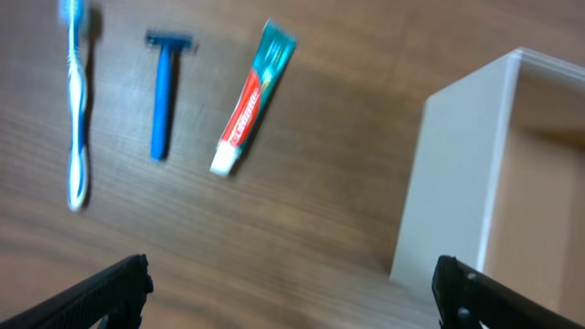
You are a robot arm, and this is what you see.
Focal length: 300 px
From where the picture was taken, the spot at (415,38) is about 12.0 inches away.
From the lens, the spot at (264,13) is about 11.2 inches away.
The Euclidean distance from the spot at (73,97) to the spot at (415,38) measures 12.8 inches.
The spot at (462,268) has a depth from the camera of 3.2 inches.
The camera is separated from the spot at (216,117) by 10.6 inches.
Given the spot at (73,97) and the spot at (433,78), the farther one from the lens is the spot at (433,78).
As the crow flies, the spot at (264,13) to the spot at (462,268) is 11.0 inches.
